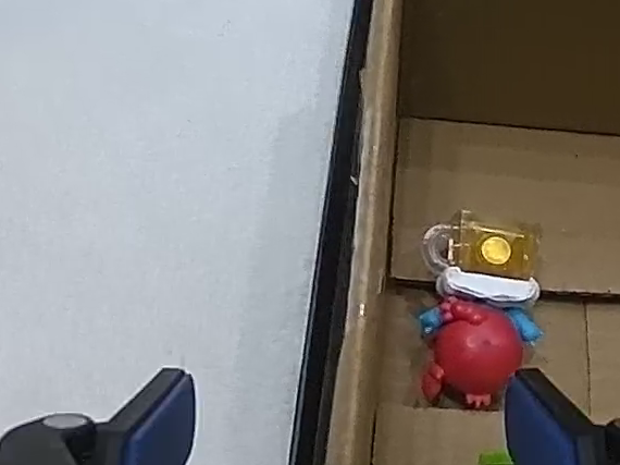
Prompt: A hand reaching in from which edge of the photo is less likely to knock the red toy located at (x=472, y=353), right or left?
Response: left

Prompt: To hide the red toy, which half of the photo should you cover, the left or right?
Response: right

